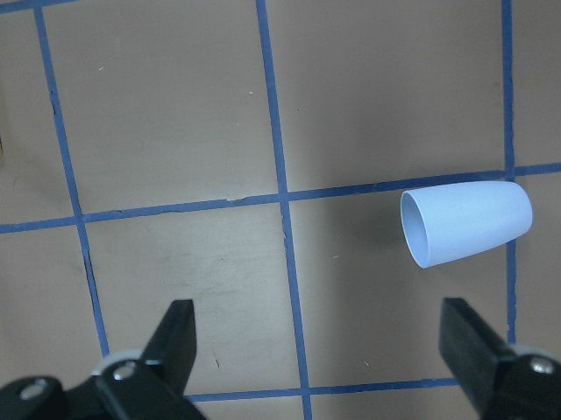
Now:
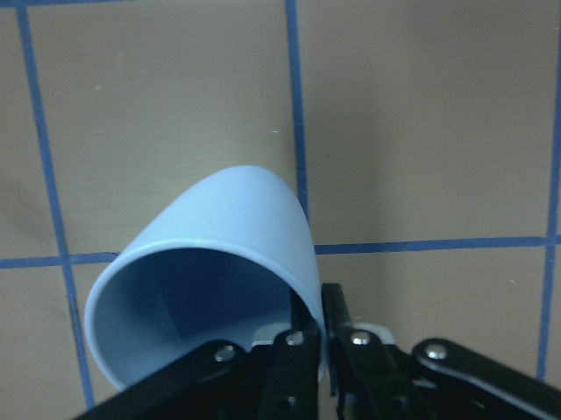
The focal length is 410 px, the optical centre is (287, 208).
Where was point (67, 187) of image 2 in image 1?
[78, 155]
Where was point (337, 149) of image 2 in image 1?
[306, 104]
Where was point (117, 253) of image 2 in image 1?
[121, 210]
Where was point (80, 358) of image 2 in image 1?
[95, 308]
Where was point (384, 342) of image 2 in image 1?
on the gripper
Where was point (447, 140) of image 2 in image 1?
[403, 89]
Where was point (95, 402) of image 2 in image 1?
[109, 347]
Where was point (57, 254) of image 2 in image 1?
[72, 214]
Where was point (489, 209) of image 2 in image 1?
[448, 149]
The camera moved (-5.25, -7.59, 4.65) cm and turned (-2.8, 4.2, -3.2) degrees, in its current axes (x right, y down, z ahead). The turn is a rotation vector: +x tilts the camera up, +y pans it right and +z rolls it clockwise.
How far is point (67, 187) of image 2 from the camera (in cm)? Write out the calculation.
Same point in image 1: (78, 155)
Lens distortion: small
Without the rotation = (78, 155) rotated by (2.8, -4.2, 3.2) degrees = (41, 119)
Disparity in y = 119 - 187 = -68 px
Pixels from centre = 119 - 208 = -89 px
Depth = (focal length * move down - pixels from centre * move ahead) / disparity = (410 * (-7.59) - (-89) * 4.65) / (-68) = (-3111.9 - (-413.85)) / (-68) = -2698.05 / (-68) = 39.7 cm
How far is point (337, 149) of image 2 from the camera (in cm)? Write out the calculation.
Same point in image 1: (306, 104)
Lens distortion: small
Without the rotation = (306, 104) rotated by (2.8, -4.2, 3.2) degrees = (282, 83)
Disparity in y = 83 - 149 = -66 px
Pixels from centre = 83 - 208 = -125 px
Depth = (focal length * move down - pixels from centre * move ahead) / disparity = (410 * (-7.59) - (-125) * 4.65) / (-66) = (-3111.9 - (-581.25)) / (-66) = -2530.65 / (-66) = 38.3 cm
